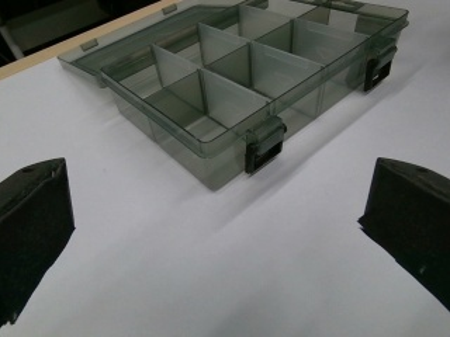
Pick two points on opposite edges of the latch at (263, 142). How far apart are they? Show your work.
Physical size ≈ 2.9 cm
Opposite edges: (245, 156), (286, 126)
Size in the image = √((286 - 245)² + (156 - 126)²) = 51 px
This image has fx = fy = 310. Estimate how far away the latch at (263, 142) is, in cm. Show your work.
Distance from the camera = focal length × physical size / size in the image = 310 × 2.9 / 51 = 17.6 cm
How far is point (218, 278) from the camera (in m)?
0.149
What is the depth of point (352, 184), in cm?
17.5
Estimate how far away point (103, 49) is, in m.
0.346
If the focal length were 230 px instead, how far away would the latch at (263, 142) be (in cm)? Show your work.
Distance from the camera = focal length × physical size / size in the image = 230 × 2.9 / 51 = 13.1 cm
